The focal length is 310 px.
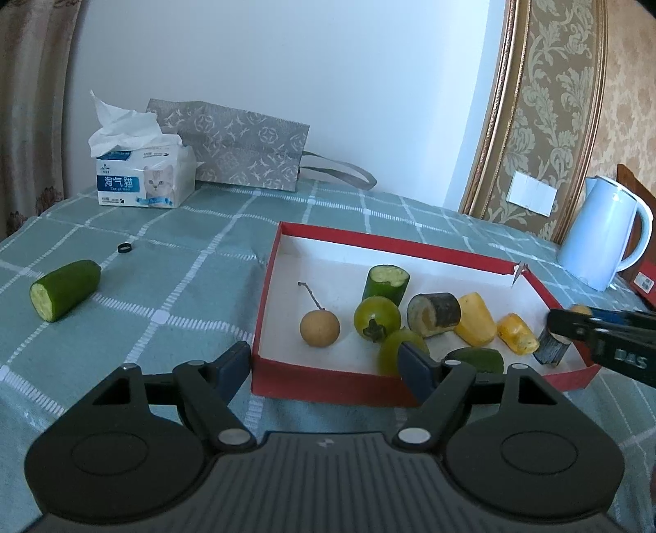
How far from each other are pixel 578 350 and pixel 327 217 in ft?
1.24

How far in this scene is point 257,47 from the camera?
618 mm

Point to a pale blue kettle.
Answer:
[602,238]

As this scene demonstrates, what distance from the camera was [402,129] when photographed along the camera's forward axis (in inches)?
28.71

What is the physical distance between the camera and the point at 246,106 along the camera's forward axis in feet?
2.29

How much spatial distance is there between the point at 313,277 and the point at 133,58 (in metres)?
0.89

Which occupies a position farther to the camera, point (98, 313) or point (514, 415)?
point (98, 313)

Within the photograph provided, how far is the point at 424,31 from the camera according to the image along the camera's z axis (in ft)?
1.93

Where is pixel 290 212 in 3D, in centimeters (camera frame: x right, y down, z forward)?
(-5.0, -8.7, 43.4)

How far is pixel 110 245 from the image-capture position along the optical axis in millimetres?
270

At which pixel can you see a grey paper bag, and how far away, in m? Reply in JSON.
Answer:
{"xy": [241, 151], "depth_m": 0.467}

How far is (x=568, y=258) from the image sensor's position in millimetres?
524

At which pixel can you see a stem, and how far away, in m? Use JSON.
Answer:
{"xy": [313, 298], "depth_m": 0.261}

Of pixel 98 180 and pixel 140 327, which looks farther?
pixel 98 180

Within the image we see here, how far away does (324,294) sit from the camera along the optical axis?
27.1 centimetres

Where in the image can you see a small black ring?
(124, 249)

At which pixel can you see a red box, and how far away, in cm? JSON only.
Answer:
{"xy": [368, 241], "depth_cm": 32.9}

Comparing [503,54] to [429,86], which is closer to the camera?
[503,54]

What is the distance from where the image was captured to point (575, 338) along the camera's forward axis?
16.1 centimetres

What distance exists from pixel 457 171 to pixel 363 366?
0.73 meters

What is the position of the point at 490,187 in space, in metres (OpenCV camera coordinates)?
(0.429, -0.223, 0.697)

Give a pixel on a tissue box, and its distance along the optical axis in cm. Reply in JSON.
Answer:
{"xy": [144, 179], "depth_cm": 34.1}

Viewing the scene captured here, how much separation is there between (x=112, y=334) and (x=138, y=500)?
188 millimetres
